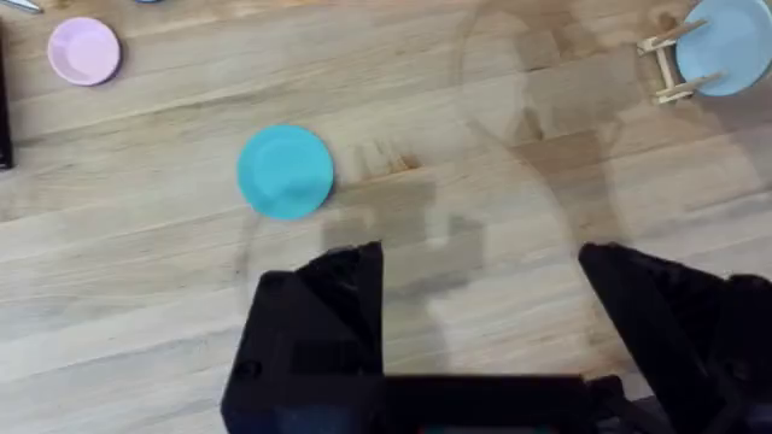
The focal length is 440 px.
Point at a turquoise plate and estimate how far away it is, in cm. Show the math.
Pixel: (285, 171)
Opposite edges: (237, 172), (333, 172)
Size in pixels = 333 - 237 = 96 px
True size ~ 11.7 cm
Depth = focal length * true size / size in pixels = 440 * 11.7 / 96 = 53.6 cm
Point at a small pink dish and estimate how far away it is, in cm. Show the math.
Pixel: (85, 51)
Opposite edges: (47, 51), (122, 51)
Size in pixels = 122 - 47 = 75 px
True size ~ 8.4 cm
Depth = focal length * true size / size in pixels = 440 * 8.4 / 75 = 49.3 cm
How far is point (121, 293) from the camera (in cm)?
53.0
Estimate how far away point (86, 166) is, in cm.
52.7
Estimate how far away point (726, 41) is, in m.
0.506
